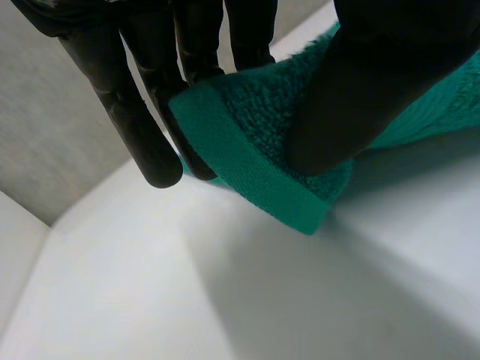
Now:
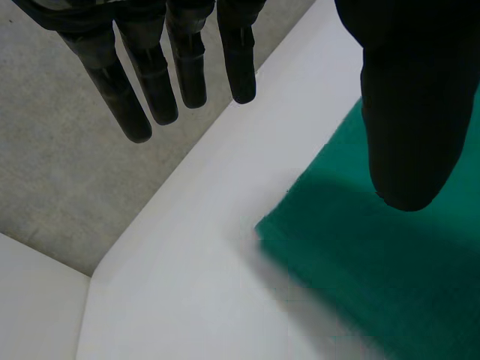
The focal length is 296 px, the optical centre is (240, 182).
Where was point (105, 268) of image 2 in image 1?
[69, 219]
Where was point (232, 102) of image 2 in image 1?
hidden
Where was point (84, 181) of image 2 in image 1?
[63, 125]
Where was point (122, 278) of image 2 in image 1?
[86, 229]
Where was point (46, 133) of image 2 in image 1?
[31, 64]
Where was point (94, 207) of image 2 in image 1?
[69, 154]
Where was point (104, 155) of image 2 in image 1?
[90, 102]
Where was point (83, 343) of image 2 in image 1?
[31, 287]
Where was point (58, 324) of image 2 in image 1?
[7, 264]
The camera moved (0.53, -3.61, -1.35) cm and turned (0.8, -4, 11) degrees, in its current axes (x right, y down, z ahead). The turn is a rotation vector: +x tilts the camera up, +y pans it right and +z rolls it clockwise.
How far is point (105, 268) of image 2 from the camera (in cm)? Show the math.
In image 1: (69, 219)
Lens distortion: small
With the camera's turn undone = (69, 219) rotated by (-0.8, 4, -11) degrees = (105, 251)
Shift in y = 251 - 268 = -17 px
Pixels from centre = 251 - 182 = 69 px
Depth = (focal length * move down - pixels from centre * move ahead) / shift = (296 * (-3.61) - 69 * (-1.35)) / (-17) = (-1068.56 - (-93.15)) / (-17) = -975.41 / (-17) = 57.4 cm
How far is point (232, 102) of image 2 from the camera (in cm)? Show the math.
In image 1: hidden, so can't triangulate
Estimated depth: about 63.9 cm
